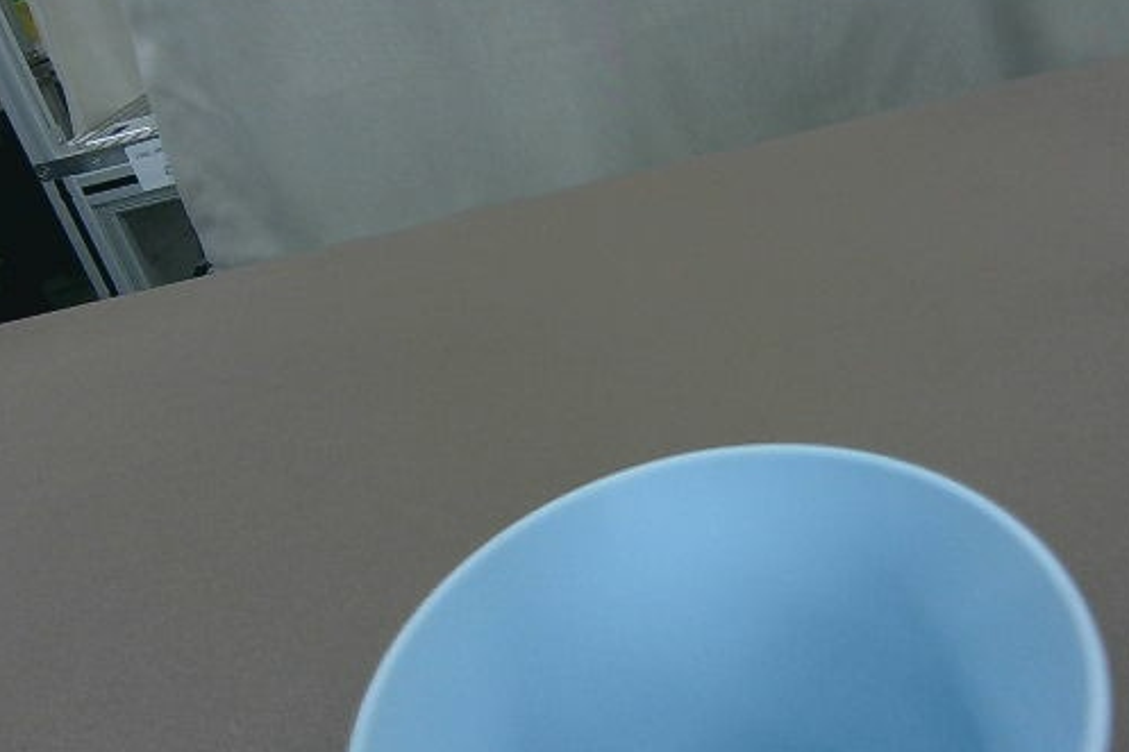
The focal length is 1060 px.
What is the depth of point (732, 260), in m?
0.403
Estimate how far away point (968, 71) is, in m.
1.089
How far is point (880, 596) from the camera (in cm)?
14.5
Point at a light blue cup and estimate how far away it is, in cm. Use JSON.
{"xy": [757, 644], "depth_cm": 15.6}
